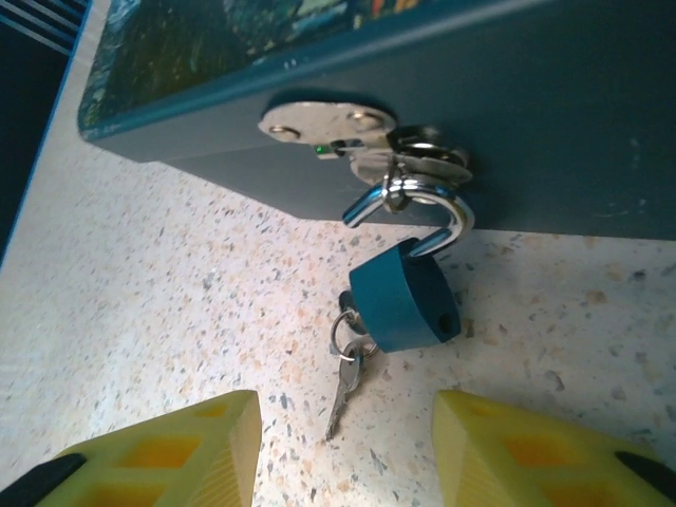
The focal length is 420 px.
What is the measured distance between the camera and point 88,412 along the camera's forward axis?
0.236m

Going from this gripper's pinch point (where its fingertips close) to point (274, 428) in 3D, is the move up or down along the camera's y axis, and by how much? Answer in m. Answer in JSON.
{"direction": "down", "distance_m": 0.022}

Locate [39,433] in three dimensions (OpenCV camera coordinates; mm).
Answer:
(-204, 120, 278)

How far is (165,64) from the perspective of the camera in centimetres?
7.4

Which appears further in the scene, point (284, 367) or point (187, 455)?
point (284, 367)

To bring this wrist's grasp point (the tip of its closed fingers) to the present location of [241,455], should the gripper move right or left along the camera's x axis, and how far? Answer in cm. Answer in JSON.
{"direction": "left", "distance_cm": 2.0}

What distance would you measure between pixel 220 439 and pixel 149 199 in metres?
0.217

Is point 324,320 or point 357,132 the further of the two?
point 324,320

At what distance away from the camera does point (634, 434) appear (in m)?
0.077

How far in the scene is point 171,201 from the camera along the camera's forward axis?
23.1 cm

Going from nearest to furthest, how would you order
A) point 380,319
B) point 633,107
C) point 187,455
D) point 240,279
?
point 633,107, point 187,455, point 380,319, point 240,279

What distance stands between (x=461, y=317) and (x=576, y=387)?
0.097 ft

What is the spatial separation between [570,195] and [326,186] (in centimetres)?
5.3

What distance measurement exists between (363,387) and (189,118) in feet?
0.280

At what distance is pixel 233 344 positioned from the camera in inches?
6.41

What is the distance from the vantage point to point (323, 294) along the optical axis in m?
0.138

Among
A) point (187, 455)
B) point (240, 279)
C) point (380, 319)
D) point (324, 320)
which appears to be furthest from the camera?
point (240, 279)

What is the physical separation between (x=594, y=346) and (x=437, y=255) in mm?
43

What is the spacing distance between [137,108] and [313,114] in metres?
0.043

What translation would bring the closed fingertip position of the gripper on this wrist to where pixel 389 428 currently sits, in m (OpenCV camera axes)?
(0.012, 0.011, 0.018)

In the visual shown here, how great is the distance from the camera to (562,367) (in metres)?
0.088

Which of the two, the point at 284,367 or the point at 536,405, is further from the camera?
the point at 284,367

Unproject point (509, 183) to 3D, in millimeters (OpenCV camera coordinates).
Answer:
(29, -13, 71)

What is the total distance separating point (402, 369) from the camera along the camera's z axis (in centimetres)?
11.2

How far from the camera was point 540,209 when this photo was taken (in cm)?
8.1

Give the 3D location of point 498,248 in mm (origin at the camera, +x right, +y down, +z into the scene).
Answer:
(40, -2, 103)

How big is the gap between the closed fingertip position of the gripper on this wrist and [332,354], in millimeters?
37
